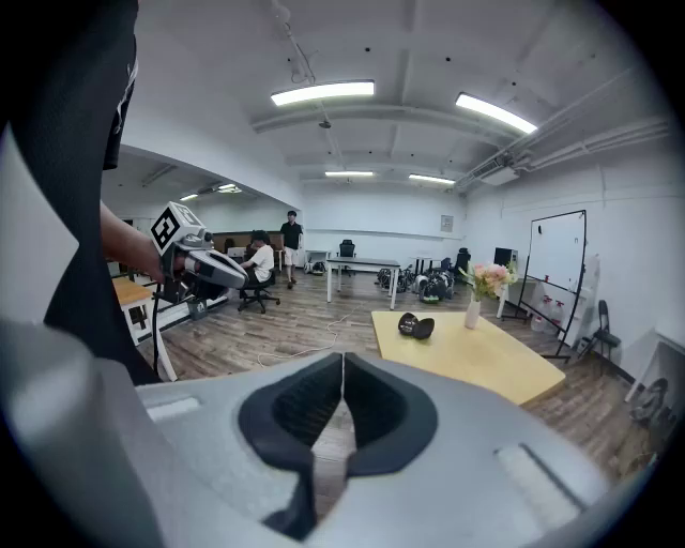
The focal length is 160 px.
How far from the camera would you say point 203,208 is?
From where the picture was taken, point 203,208 is about 5.83 m away.
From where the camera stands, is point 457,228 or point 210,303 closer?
Depth-wise, of point 457,228 and point 210,303, the nearer is point 210,303.
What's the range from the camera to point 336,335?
Point 336,335 lies at roughly 1.85 m from the camera.
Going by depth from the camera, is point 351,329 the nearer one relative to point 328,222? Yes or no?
Yes
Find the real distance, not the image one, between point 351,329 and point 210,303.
The distance of point 351,329 from point 210,303 is about 2.29 m.
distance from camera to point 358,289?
The distance between the lens and point 358,289 is 3.73 m.
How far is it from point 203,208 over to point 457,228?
The vector from point 203,208 to point 457,228 has a length of 10.69 m.
